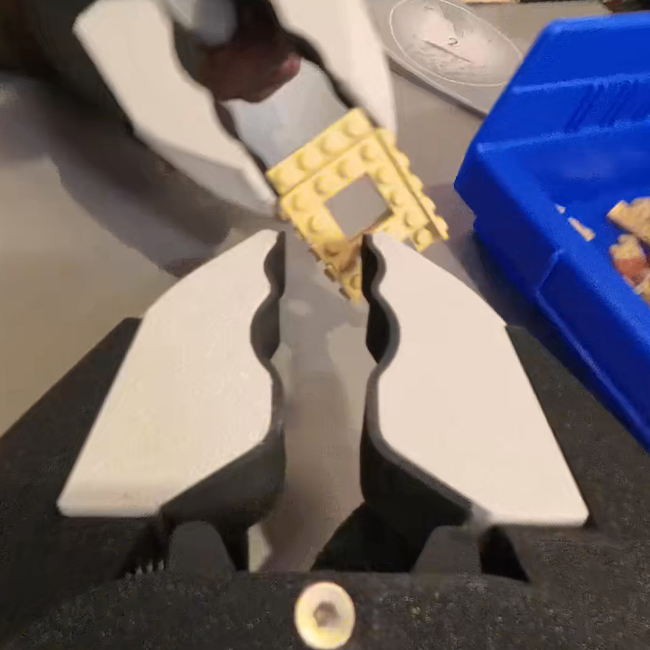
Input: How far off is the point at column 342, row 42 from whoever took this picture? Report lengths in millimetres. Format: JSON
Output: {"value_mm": 132}
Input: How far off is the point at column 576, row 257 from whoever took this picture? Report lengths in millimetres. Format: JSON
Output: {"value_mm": 182}
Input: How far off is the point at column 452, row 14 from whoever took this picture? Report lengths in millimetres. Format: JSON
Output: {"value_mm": 367}
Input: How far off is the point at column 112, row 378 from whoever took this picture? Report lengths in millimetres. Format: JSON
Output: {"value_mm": 83}
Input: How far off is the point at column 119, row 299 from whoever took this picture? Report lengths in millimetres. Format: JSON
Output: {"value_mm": 202}
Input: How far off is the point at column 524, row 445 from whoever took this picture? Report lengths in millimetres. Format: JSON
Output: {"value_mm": 75}
